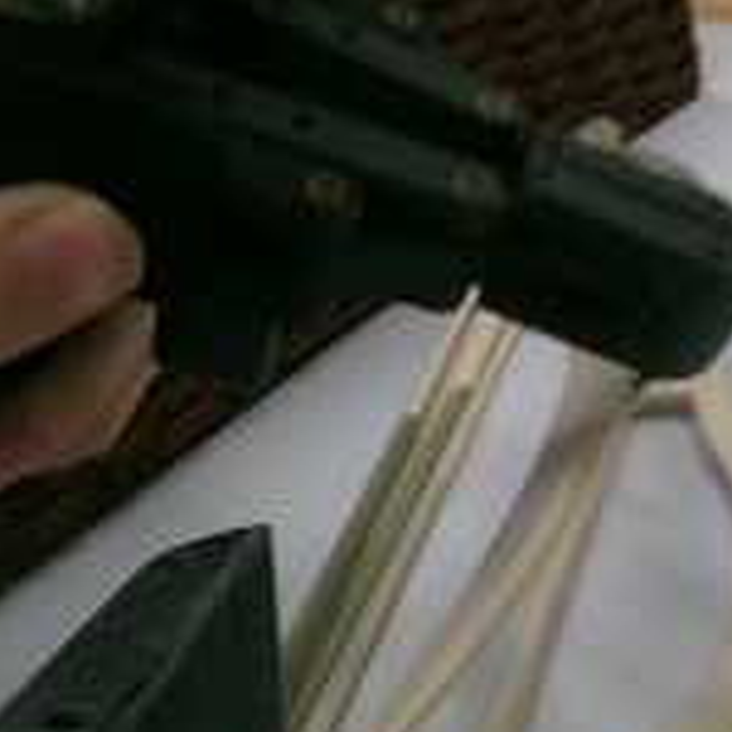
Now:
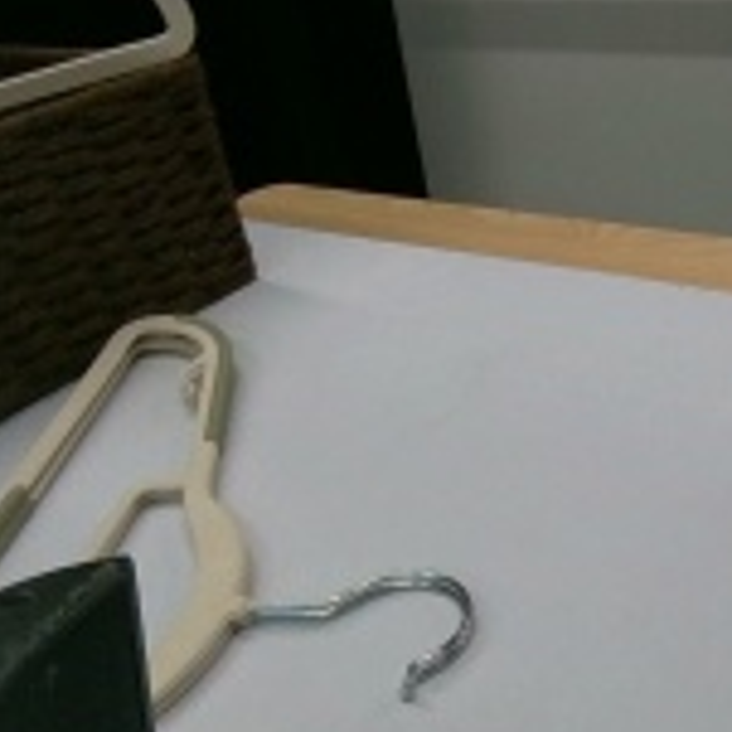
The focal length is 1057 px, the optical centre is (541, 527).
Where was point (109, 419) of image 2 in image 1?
hidden
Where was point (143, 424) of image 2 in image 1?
hidden
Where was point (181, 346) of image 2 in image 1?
hidden
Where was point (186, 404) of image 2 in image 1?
hidden
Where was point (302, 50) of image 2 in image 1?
out of view
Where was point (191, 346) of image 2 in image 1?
hidden
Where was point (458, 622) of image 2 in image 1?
out of view
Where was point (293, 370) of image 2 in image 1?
out of view
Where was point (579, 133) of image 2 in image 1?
out of view
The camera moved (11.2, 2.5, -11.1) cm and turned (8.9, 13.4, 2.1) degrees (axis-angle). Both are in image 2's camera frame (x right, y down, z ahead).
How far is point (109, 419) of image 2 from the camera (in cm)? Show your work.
In image 1: hidden, so can't triangulate
Depth by eye ≈ 48.0 cm
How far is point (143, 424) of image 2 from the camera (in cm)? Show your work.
In image 1: hidden, so can't triangulate
Depth by eye ≈ 47.2 cm
